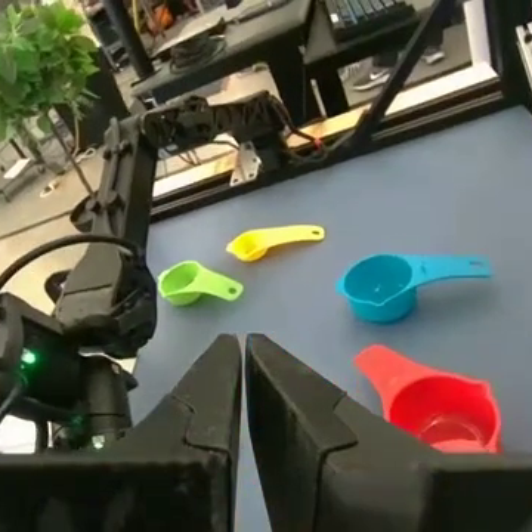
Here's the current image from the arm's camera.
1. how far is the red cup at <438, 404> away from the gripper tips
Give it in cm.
33.4
